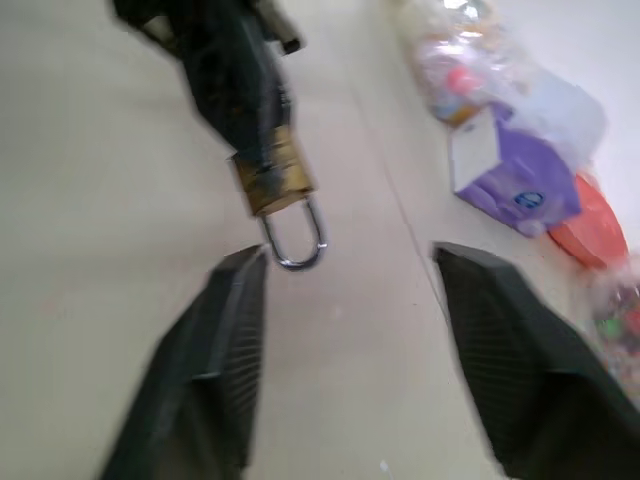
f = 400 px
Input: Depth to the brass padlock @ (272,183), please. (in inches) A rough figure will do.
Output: 5
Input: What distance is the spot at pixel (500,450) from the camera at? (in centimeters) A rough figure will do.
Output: 7
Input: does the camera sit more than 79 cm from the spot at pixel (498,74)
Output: No
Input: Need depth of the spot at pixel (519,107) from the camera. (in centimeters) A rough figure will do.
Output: 37
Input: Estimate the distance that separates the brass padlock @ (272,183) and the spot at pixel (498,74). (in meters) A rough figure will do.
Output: 0.39
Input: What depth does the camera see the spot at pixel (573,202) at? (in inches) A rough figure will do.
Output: 15
